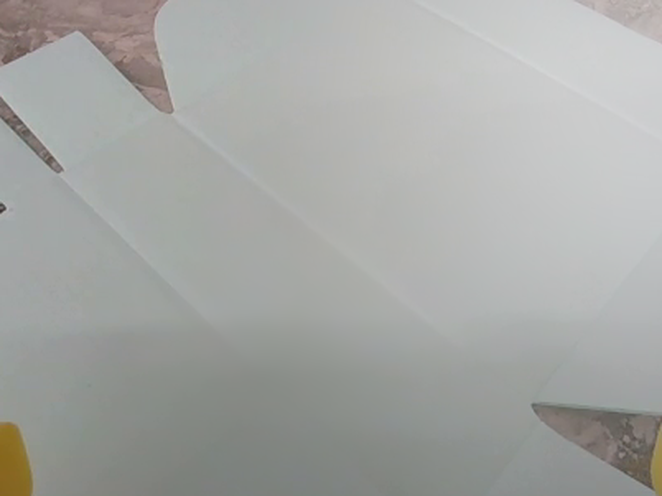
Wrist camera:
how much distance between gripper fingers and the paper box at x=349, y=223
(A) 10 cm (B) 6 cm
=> A
